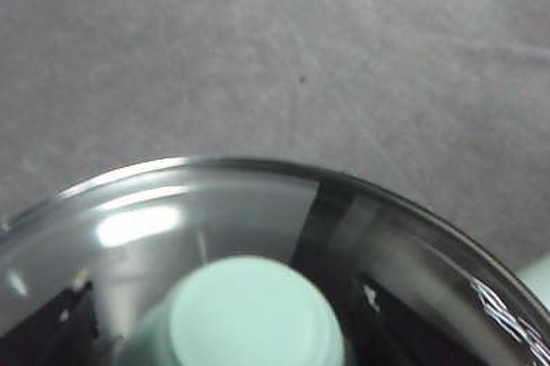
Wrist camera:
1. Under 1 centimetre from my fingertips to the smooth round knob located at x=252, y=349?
No.
